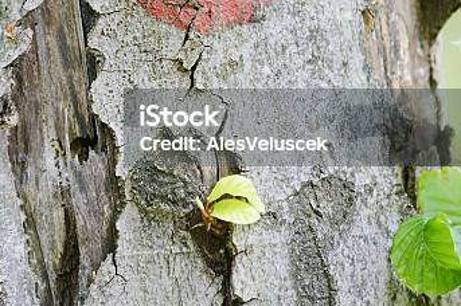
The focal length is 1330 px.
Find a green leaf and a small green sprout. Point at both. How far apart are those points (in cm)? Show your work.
Green leaf: at (237, 191), depth: about 71.9 cm
Small green sprout: at (231, 203), depth: about 71.6 cm
Gap in the image plane: about 0.7 cm
Depth gap = 71.9 - 71.6 = 0.3 cm
Total distance = sqrt(gap in the image plane^2 + depth gap^2) = sqrt(0.7^2 + 0.3^2) = 0.8 cm
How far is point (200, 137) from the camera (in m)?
0.733
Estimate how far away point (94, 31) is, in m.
0.739
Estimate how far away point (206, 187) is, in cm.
73.0
